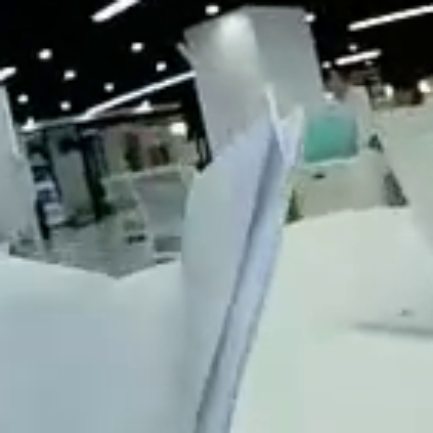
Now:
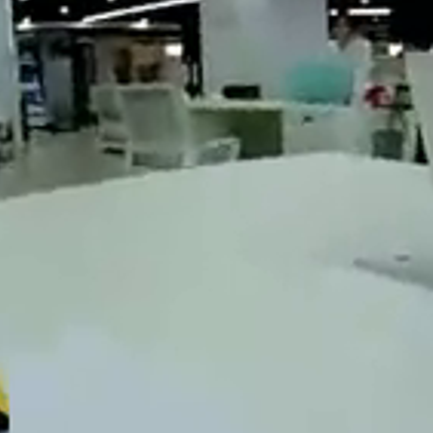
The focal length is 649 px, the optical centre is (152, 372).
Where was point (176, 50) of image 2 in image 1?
[180, 128]
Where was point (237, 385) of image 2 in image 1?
out of view
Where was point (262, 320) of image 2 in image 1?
[269, 402]
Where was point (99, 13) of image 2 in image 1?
[100, 104]
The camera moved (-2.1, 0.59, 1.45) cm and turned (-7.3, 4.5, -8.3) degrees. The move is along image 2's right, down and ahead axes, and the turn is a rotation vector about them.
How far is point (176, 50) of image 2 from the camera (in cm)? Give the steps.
Same point in image 1: (180, 128)
Lens distortion: too large to triangulate
Depth ≈ 543.8 cm
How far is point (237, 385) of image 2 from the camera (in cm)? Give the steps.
Same point in image 1: out of view, so can't triangulate
Depth ≈ 26.7 cm
